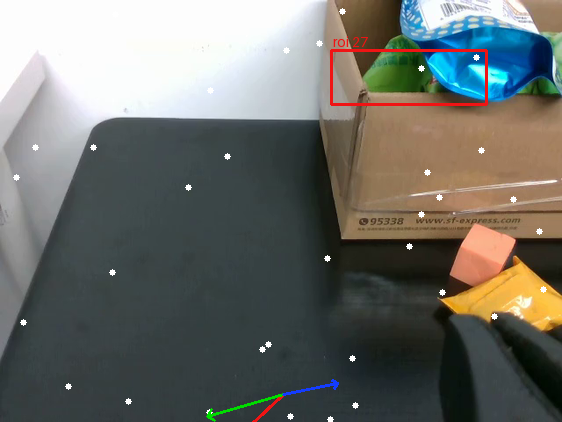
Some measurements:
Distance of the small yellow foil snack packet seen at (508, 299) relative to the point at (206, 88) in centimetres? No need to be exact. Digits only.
40
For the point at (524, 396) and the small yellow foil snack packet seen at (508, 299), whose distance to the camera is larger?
small yellow foil snack packet seen at (508, 299)
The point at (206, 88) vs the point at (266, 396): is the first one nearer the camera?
No
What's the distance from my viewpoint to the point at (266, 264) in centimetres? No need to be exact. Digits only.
47
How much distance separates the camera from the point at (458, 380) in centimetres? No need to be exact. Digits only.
10
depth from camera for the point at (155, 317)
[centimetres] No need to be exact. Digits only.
42
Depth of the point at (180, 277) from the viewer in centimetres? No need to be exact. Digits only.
45
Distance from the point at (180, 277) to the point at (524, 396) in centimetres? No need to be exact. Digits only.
39
